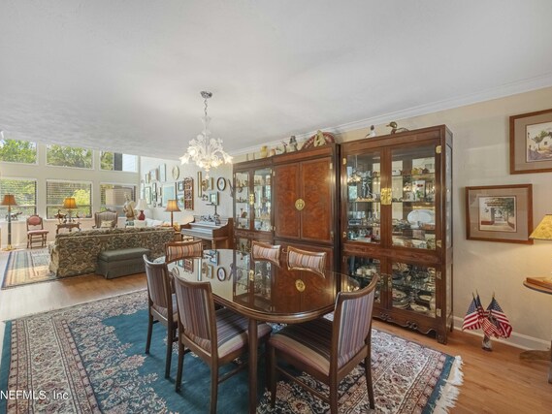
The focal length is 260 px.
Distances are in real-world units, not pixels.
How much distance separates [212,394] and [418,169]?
2.78 meters

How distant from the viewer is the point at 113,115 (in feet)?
10.7

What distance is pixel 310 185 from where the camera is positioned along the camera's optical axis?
3.48 meters

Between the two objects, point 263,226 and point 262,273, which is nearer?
point 262,273

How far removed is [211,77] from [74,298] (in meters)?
3.52

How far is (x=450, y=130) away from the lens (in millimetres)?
2911

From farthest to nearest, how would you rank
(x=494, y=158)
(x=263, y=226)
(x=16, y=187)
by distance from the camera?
1. (x=16, y=187)
2. (x=263, y=226)
3. (x=494, y=158)

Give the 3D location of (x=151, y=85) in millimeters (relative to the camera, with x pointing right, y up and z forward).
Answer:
(-1185, 1155, 2437)

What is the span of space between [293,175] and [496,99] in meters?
2.33

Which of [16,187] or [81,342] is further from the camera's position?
[16,187]

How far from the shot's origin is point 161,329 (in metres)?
2.73

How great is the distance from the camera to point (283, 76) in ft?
7.53

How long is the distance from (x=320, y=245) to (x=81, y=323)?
9.50ft

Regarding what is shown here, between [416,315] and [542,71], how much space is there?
2.49 metres

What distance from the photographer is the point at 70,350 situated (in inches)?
90.8

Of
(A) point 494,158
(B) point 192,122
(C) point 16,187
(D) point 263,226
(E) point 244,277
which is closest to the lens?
(E) point 244,277

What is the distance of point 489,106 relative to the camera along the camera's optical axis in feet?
8.84

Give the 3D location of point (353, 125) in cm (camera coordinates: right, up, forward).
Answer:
(110, 115, 367)

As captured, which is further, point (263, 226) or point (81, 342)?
point (263, 226)

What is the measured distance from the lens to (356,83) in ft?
8.11

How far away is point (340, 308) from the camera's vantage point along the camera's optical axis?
4.56ft

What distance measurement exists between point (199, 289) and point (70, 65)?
2.11 meters

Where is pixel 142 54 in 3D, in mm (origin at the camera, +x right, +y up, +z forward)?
(-1012, 1150, 1929)
